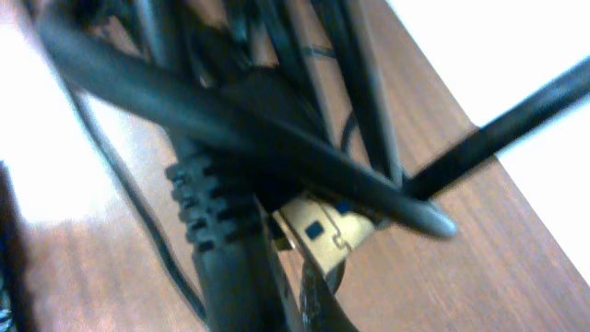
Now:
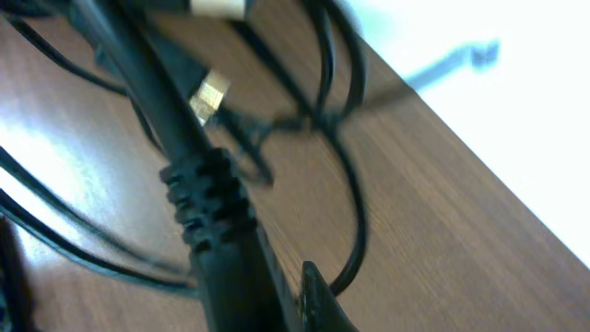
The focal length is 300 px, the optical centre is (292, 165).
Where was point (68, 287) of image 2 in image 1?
[65, 249]
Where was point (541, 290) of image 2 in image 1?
[549, 316]
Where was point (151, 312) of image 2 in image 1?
[151, 286]
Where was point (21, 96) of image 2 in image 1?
[24, 31]
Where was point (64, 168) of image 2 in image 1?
[68, 119]
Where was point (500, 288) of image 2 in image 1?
[508, 307]
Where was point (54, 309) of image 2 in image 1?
[49, 270]
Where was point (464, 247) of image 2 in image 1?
[478, 262]
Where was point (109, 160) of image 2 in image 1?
[118, 118]
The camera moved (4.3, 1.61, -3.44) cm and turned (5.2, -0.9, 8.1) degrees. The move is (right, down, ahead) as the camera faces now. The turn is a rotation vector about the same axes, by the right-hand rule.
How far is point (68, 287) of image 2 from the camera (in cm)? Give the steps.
Match in image 1: (65, 249)
Lens distortion: small
Corrected for the turn = (65, 249) rotated by (-5.2, 0.9, -8.1) degrees = (81, 310)
Shift in y = 310 - 287 = 23 px
Pixels from centre = 310 - 165 = 145 px
Depth = (focal length * move down - pixels from centre * move ahead) / shift = (300 * 1.61 - 145 * (-3.44)) / 23 = (483 - (-498.8)) / 23 = 981.8 / 23 = 42.7 cm
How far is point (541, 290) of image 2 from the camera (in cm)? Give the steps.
Match in image 1: (549, 316)
Lens distortion: small
Corrected for the turn = (549, 316) rotated by (-5.2, 0.9, -8.1) degrees = (592, 313)
Shift in x = 592 - 541 = 51 px
Pixels from centre = 592 - 292 = 300 px
Depth = (focal length * move right - pixels from centre * move ahead) / shift = (300 * 4.3 - 300 * (-3.44)) / 51 = (1290 - (-1032)) / 51 = 2322 / 51 = 45.5 cm
